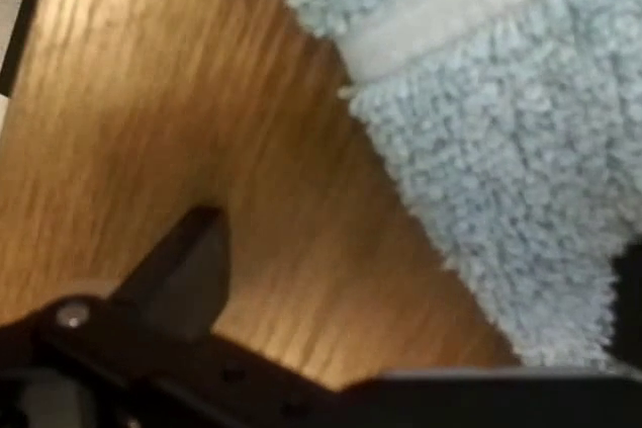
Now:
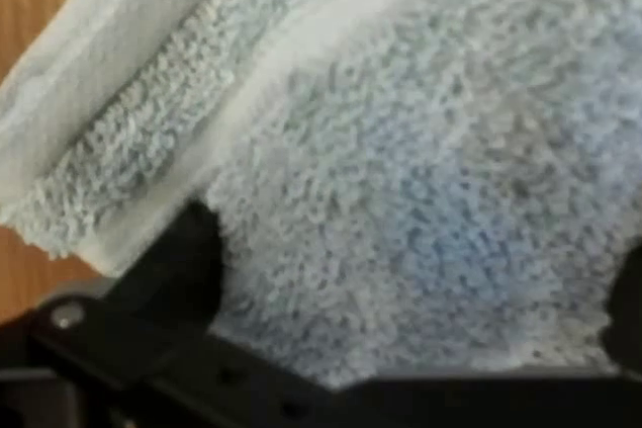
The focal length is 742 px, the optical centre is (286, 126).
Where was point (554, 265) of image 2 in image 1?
out of view
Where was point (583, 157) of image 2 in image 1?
out of view
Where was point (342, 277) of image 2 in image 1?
out of view
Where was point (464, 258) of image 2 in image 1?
out of view
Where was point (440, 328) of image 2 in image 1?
out of view
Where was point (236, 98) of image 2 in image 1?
out of view
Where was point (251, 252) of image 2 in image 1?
out of view
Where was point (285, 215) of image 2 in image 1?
out of view
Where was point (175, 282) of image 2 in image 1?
on the gripper
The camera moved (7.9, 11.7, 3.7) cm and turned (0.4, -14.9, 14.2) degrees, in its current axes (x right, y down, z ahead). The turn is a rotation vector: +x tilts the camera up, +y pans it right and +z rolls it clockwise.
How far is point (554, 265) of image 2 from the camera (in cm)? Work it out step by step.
Match in image 1: out of view, so can't triangulate
Estimated depth ≈ 12.5 cm
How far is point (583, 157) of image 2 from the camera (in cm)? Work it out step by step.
Match in image 1: out of view, so can't triangulate
Estimated depth ≈ 11.5 cm
